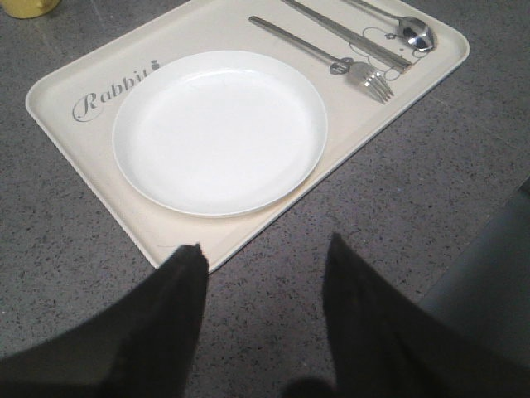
What's the depth to the fork at (363, 74)?
roughly 40.4 centimeters
The round white plate at (221, 132): how wide?
roughly 18.2 centimeters
If you stretched a string from the fork at (363, 74) straight to the spoon at (418, 35), how long would it be?
roughly 8.0 centimeters
Which one is closer to the lens, the round white plate at (221, 132) or the spoon at (418, 35), in this image?
the round white plate
